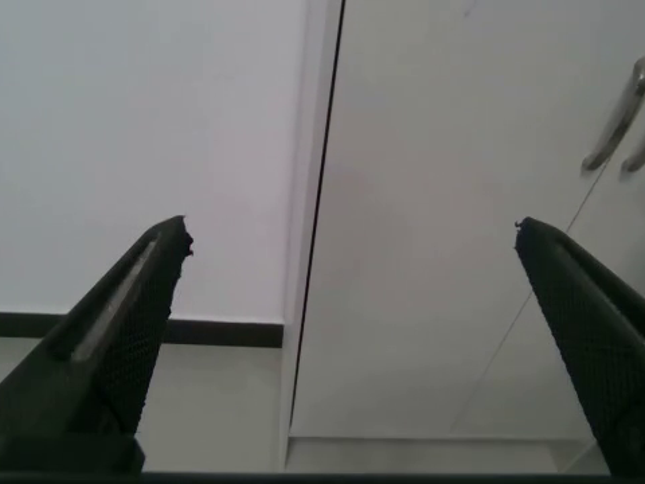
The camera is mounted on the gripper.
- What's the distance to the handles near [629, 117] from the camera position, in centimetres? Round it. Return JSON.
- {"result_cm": 38}
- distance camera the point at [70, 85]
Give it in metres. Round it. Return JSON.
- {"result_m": 0.62}
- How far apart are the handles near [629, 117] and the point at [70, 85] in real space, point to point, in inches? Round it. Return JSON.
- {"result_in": 27}
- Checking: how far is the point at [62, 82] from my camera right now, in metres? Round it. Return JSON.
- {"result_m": 0.62}
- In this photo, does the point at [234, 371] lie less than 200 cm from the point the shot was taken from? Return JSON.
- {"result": true}
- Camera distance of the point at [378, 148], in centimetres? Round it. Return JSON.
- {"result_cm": 39}
